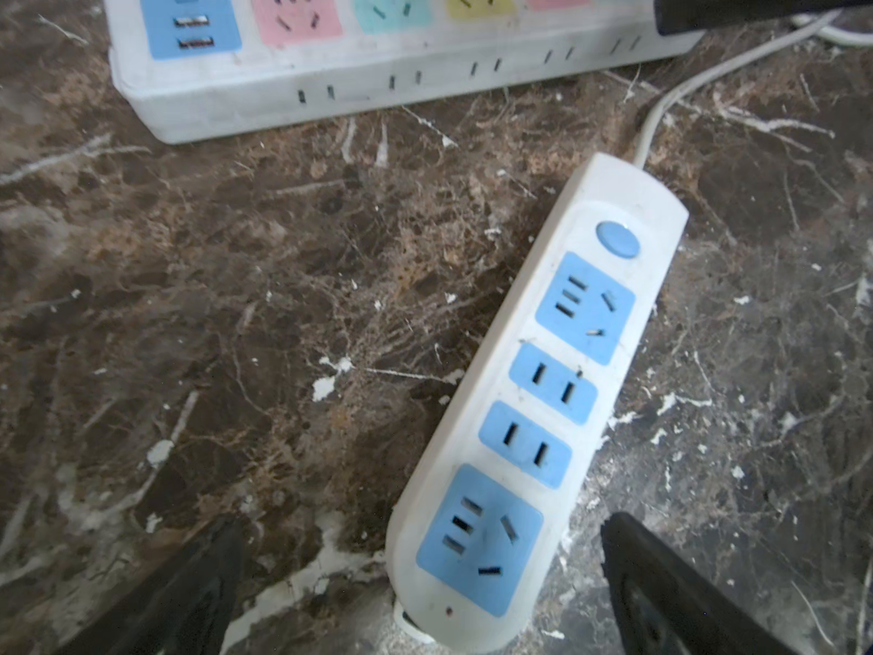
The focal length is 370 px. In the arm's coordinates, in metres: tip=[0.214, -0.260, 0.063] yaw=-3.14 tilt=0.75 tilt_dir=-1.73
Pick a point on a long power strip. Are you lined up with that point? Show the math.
Long power strip: pixel (478, 524)
Spot straight below the gripper: (405, 517)
Gap right in the picture ≈ 0.024 m
Gap up in the picture ≈ -0.002 m
Picture right, in the arm's axes = (cos(yaw), sin(yaw)) = (cos(-3.14), sin(-3.14)) = (-1.000, -0.002)
Picture up, in the arm's axes = (-sin(yaw), cos(yaw)) = (0.002, -1.000)
Move = gap right × picture right + gap up × picture up = 0.024 × (-1.000, -0.002) + (-0.002) × (0.002, -1.000) = (-0.024, 0.002) m
New position = tip + move = (0.214, -0.260) + (-0.024, 0.002) = (0.190, -0.258) m
Length of the move = √((-0.024)² + 0.002²) = 0.024 m
Lined up (within 0.02 m)? 0.024 ≥ 0.02, so no
